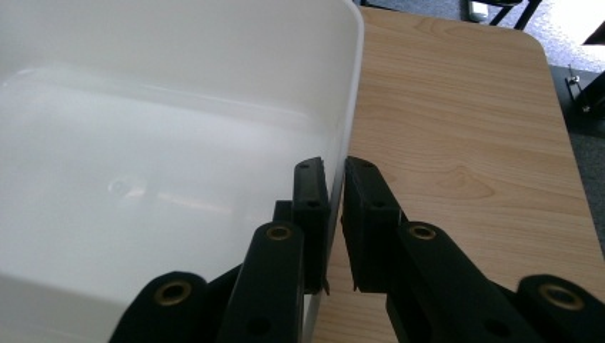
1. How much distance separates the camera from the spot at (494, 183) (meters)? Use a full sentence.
The range from the camera to the spot at (494, 183) is 0.214 m.
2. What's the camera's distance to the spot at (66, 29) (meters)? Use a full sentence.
The camera is separated from the spot at (66, 29) by 0.227 m.
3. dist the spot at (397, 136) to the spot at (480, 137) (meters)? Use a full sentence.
The real-world distance between the spot at (397, 136) and the spot at (480, 137) is approximately 0.063 m.
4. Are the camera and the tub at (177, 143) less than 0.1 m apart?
No
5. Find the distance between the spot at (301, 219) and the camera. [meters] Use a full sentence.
The depth of the spot at (301, 219) is 0.078 m.
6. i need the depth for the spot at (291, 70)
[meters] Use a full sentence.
The picture puts the spot at (291, 70) at a depth of 0.210 m.
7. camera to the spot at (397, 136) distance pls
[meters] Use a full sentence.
The picture puts the spot at (397, 136) at a depth of 0.231 m.
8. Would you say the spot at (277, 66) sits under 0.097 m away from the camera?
No
